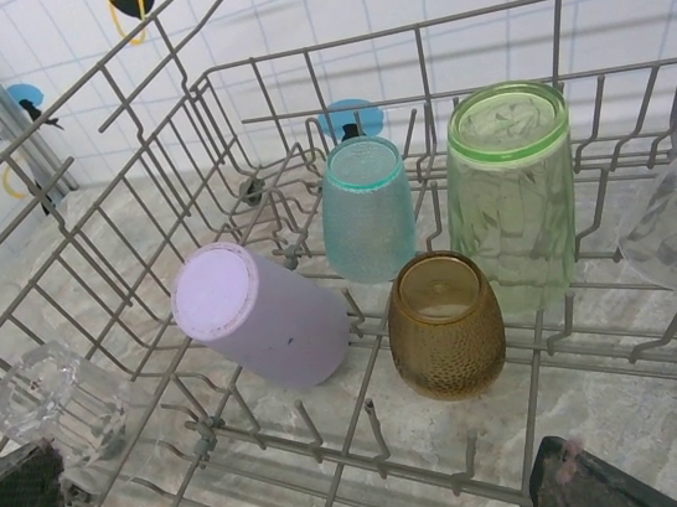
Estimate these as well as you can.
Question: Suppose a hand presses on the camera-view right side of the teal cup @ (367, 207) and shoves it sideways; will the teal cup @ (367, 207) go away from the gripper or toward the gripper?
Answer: toward the gripper

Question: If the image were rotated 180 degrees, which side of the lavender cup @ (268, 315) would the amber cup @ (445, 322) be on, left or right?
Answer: left

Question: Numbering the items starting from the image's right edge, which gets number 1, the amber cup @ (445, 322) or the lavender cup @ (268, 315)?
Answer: the amber cup

